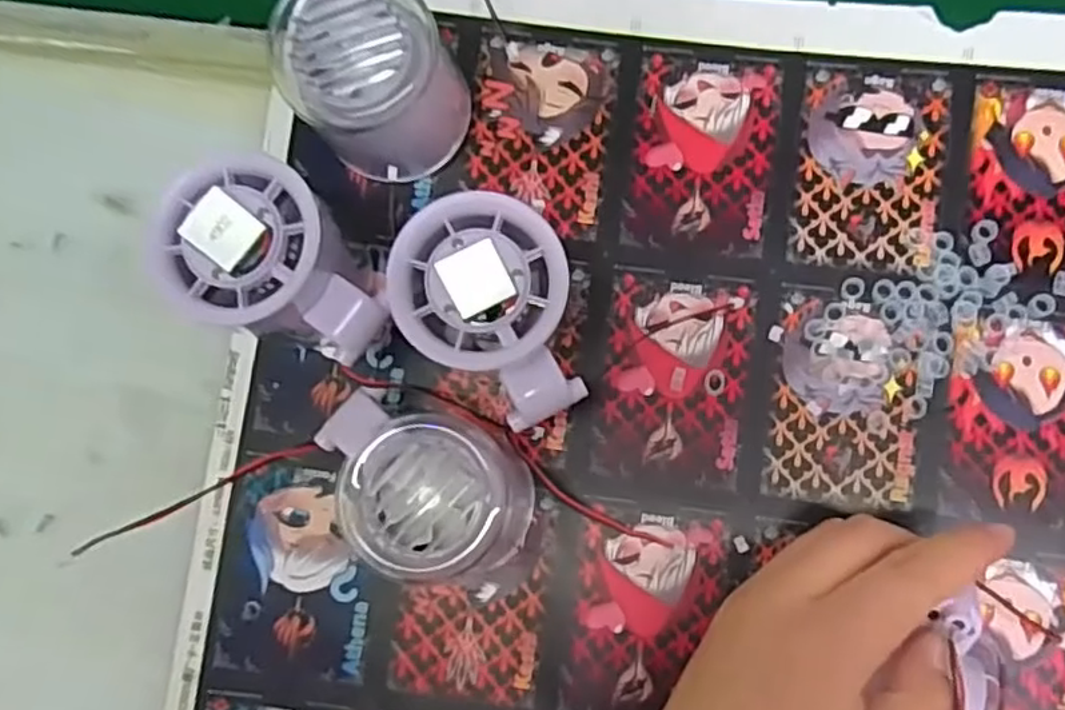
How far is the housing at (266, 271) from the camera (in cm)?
28.8
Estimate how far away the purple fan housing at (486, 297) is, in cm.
28.8
